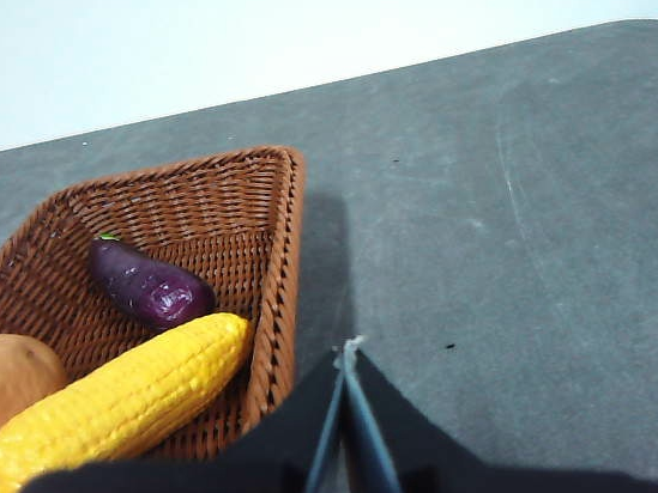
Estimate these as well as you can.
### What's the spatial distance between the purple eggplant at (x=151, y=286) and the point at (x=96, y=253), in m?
around 0.082 metres

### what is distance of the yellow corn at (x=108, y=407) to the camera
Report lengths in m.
around 0.216 metres

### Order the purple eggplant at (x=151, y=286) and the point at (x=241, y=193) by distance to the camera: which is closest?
the purple eggplant at (x=151, y=286)

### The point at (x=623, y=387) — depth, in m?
around 0.245 metres

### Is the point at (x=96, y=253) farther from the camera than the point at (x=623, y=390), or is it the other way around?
the point at (x=96, y=253)

